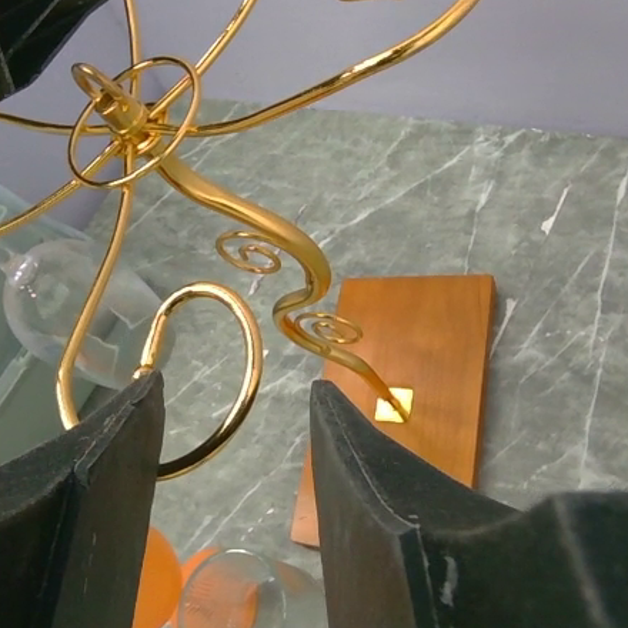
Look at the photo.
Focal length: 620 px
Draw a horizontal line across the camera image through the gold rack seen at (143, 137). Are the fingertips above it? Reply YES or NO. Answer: NO
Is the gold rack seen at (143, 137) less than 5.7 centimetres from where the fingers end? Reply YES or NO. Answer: NO
